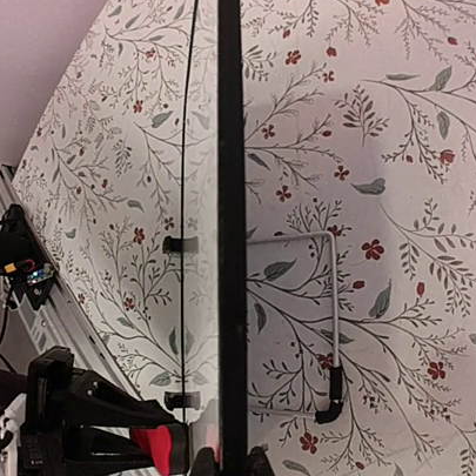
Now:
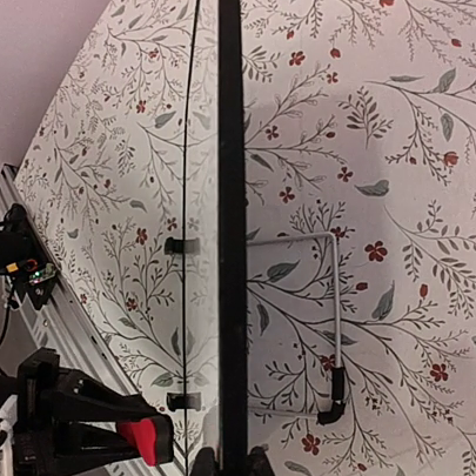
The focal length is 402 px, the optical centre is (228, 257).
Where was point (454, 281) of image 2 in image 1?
[451, 279]
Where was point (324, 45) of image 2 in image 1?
[321, 44]
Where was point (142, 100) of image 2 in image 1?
[139, 100]
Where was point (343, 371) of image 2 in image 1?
[341, 370]
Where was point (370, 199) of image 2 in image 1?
[367, 197]
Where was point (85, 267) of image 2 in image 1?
[83, 267]
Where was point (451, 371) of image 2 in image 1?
[449, 369]
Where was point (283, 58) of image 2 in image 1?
[280, 57]
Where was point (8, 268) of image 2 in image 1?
[6, 268]
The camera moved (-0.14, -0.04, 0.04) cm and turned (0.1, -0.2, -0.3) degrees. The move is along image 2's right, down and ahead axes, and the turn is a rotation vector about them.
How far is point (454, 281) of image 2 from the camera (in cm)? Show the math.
Match in image 1: (451, 279)
Lens distortion: too large to triangulate
Depth ~ 25.9 cm
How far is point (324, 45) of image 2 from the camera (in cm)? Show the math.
Match in image 1: (321, 44)
Lens distortion: too large to triangulate
Depth ~ 33.0 cm
